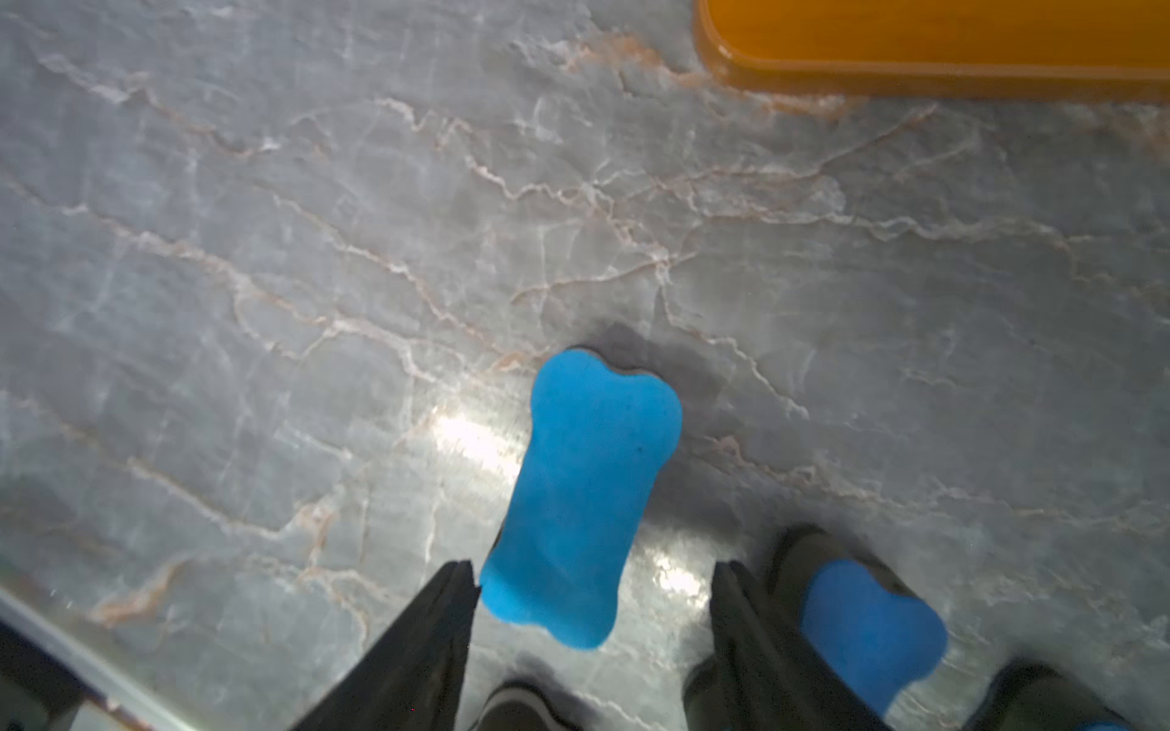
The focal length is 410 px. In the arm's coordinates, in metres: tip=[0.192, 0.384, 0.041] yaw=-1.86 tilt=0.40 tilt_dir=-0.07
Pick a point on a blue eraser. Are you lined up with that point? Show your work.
Blue eraser: pixel (589, 493)
Going straight down, the gripper lands at: (592, 571)
Error right in the image ≈ 0.000 m
Error up in the image ≈ 0.018 m
Image right, in the arm's axes = (cos(yaw), sin(yaw)) = (cos(-1.86), sin(-1.86)) = (-0.285, -0.958)
Image up, in the arm's axes = (-sin(yaw), cos(yaw)) = (0.958, -0.285)
Move = error right × image right + error up × image up = 0.000 × (-0.285, -0.958) + 0.018 × (0.958, -0.285) = (0.017, -0.005) m
Target = tip + move = (0.192, 0.384) + (0.017, -0.005) = (0.209, 0.379) m
Length of the move = √(0.017² + (-0.005)²) = 0.018 m
Lined up (within 0.02 m)? 0.018 < 0.02, so yes
